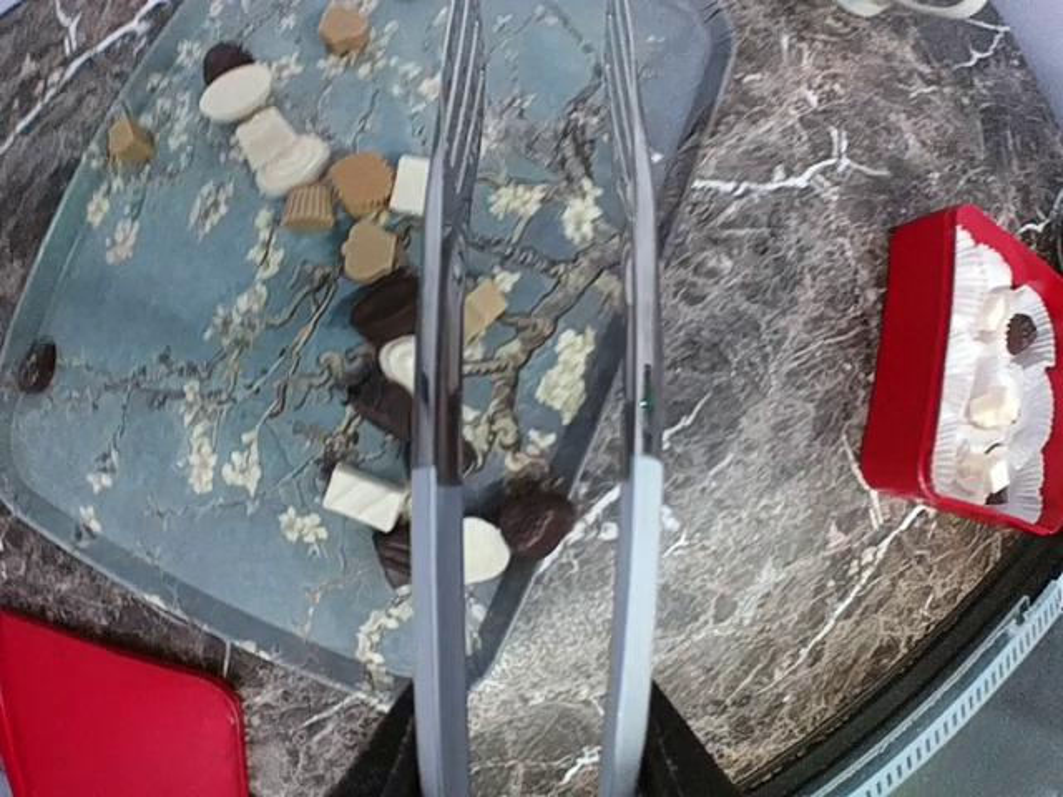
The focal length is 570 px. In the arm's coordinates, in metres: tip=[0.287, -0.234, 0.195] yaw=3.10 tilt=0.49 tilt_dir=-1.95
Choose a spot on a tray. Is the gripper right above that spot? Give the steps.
Tray: at (193, 316)
Going straight down, the gripper lands at: (466, 537)
Gap right in the picture ≈ -0.133 m
Gap up in the picture ≈ 0.105 m
Picture right, in the arm's axes = (cos(yaw), sin(yaw)) = (cos(3.10), sin(3.10)) = (-0.999, 0.042)
Picture up, in the arm's axes = (-sin(yaw), cos(yaw)) = (-0.042, -0.999)
Move = gap right · picture right + gap up · picture up = -0.133 · (-0.999, 0.042) + 0.105 · (-0.042, -0.999) = (0.128, -0.110) m
Target = tip + move = (0.287, -0.234) + (0.128, -0.110) = (0.415, -0.344) m
Distance to move = √(0.128² + (-0.110)²) = 0.169 m
Lined up (within 0.02 m)? 0.169 ≥ 0.02, so no
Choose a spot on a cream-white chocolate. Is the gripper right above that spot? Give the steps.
Cream-white chocolate: at (356, 493)
Going straight down, the gripper lands at: (466, 537)
Gap right in the picture ≈ -0.048 m
Gap up in the picture ≈ 0.020 m
Picture right, in the arm's axes = (cos(yaw), sin(yaw)) = (cos(3.10), sin(3.10)) = (-0.999, 0.042)
Picture up, in the arm's axes = (-sin(yaw), cos(yaw)) = (-0.042, -0.999)
Move = gap right · picture right + gap up · picture up = -0.048 · (-0.999, 0.042) + 0.020 · (-0.042, -0.999) = (0.047, -0.022) m
Target = tip + move = (0.287, -0.234) + (0.047, -0.022) = (0.334, -0.256) m
Distance to move = √(0.047² + (-0.022)²) = 0.052 m
Lined up (within 0.02 m)? 0.052 ≥ 0.02, so no
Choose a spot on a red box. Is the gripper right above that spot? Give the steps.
Red box: at (906, 397)
Going straight down, the gripper lands at: (466, 537)
Gap right in the picture ≈ 0.248 m
Gap up in the picture ≈ 0.060 m
Picture right, in the arm's axes = (cos(yaw), sin(yaw)) = (cos(3.10), sin(3.10)) = (-0.999, 0.042)
Picture up, in the arm's axes = (-sin(yaw), cos(yaw)) = (-0.042, -0.999)
Move = gap right · picture right + gap up · picture up = 0.248 · (-0.999, 0.042) + 0.060 · (-0.042, -0.999) = (-0.250, -0.050) m
Target = tip + move = (0.287, -0.234) + (-0.250, -0.050) = (0.037, -0.284) m
Distance to move = √((-0.250)² + (-0.050)²) = 0.255 m
Lined up (within 0.02 m)? 0.255 ≥ 0.02, so no
